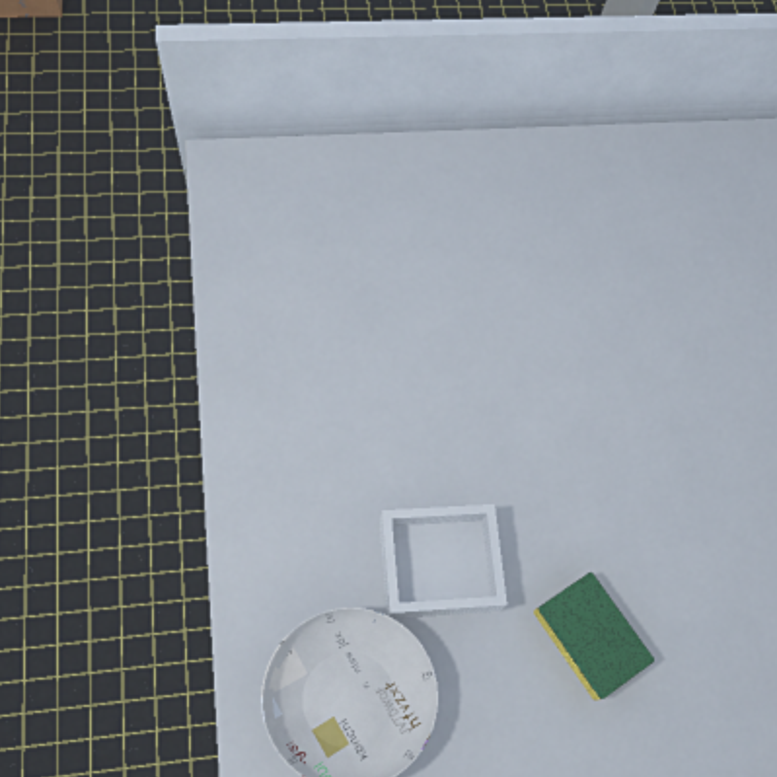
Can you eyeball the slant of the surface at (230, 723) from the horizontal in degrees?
0
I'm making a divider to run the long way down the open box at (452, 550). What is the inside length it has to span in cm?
8.8
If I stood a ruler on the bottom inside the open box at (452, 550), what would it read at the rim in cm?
2.8
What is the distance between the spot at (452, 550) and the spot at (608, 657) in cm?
16.9
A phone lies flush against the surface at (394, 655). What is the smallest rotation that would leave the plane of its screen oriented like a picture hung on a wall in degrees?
59
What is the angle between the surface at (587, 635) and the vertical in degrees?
90
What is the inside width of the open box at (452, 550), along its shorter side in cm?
7.7
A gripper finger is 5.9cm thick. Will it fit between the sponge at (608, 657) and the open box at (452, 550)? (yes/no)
no
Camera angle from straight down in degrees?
24
